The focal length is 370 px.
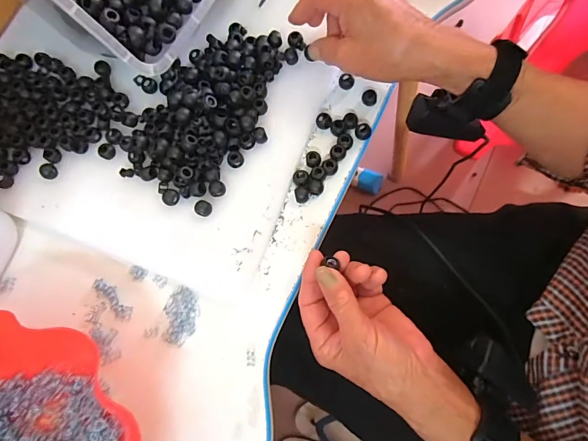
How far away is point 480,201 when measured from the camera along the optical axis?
0.979 metres

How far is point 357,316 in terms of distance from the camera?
276 mm

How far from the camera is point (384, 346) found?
0.890 ft

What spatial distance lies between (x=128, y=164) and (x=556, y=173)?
1.315 ft

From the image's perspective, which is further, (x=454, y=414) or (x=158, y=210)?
(x=158, y=210)

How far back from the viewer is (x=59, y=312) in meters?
0.353

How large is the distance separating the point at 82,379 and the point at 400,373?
26.6cm

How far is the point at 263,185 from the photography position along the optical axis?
1.160ft

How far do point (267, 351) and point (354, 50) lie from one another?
263mm

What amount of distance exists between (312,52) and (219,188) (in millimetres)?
163

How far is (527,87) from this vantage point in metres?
0.298

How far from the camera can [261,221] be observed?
0.347 meters

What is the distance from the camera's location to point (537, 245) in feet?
1.262

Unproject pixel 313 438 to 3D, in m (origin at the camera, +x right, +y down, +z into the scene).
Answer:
(0.046, 0.516, 0.860)

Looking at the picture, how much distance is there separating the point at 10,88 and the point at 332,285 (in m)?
0.395

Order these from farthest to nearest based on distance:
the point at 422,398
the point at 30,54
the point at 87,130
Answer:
the point at 30,54 → the point at 87,130 → the point at 422,398

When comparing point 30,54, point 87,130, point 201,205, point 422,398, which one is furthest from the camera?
point 30,54

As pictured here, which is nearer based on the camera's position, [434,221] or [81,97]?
[81,97]

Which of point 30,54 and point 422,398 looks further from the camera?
point 30,54

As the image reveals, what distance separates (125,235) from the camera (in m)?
0.356

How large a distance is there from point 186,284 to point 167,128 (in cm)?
14.5

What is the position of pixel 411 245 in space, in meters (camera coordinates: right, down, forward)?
(0.131, 0.029, 0.410)

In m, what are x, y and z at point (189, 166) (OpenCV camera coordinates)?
(-0.096, -0.049, 0.348)
